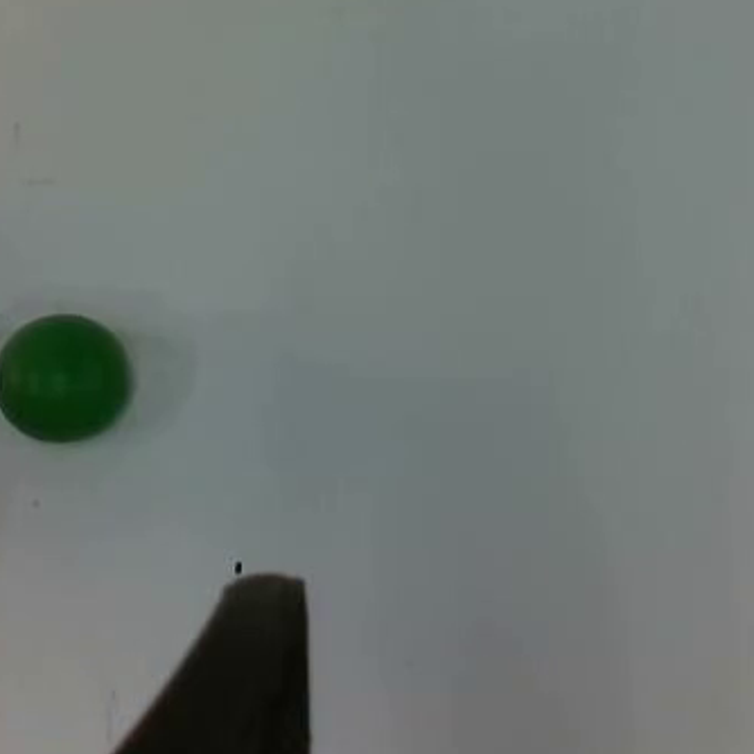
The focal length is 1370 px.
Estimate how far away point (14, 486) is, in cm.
46.6
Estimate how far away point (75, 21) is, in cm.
56.7
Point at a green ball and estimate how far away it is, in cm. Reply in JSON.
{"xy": [64, 371], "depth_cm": 44.7}
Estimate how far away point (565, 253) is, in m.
0.512
